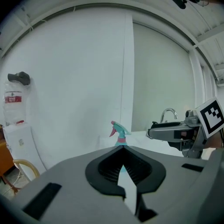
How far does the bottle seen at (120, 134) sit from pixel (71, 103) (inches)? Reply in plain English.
Estimated: 17.1 inches.
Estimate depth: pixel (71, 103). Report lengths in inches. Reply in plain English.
It's about 18.6 inches away.
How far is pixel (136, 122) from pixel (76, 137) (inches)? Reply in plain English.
My estimate is 23.2 inches.
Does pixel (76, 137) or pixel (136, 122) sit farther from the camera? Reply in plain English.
That's pixel (136, 122).
